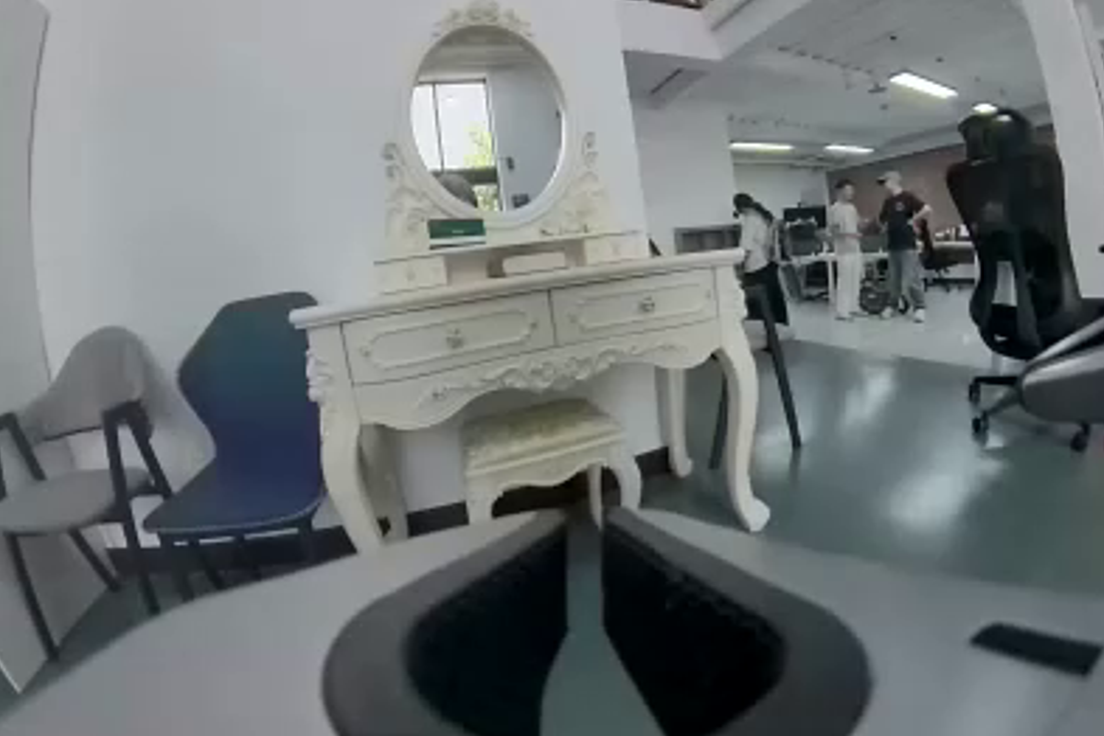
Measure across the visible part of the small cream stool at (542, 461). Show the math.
Real span ~ 33.3 cm
Endpoints: (464, 463), (633, 459)
Apparent span = sqrt((633 - 464)**2 + (463 - 459)**2) = 169 px
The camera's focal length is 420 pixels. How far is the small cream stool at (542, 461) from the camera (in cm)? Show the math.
Depth = focal length * real span / apparent span = 420 * 33.3 / 169 = 82.8 cm
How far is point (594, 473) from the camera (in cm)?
101.6
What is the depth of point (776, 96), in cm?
334.3
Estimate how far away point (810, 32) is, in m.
2.381
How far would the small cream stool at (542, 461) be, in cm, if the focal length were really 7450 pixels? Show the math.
Depth = focal length * real span / apparent span = 7450 * 33.3 / 169 = 1468.0 cm
